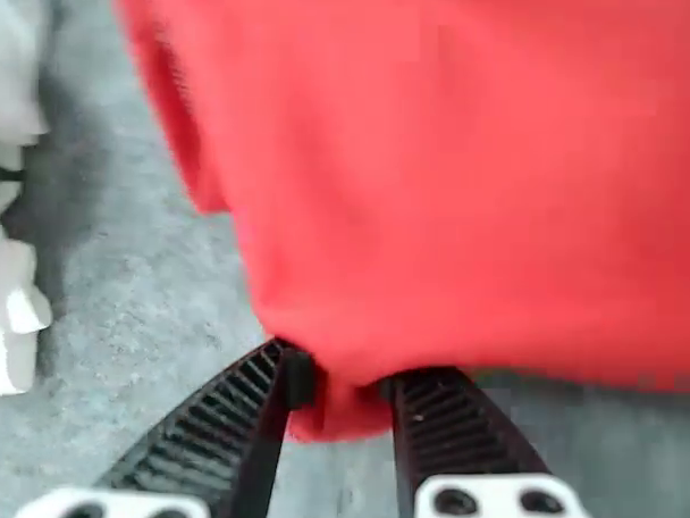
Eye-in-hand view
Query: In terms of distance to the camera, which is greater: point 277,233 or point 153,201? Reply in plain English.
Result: Point 153,201, by depth.
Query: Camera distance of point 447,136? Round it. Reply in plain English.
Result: Looks like 12 cm.
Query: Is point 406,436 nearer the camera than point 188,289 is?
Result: yes
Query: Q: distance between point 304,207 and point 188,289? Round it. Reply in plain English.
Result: Just about 6 cm.
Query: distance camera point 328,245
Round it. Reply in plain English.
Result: Somewhere near 12 cm.
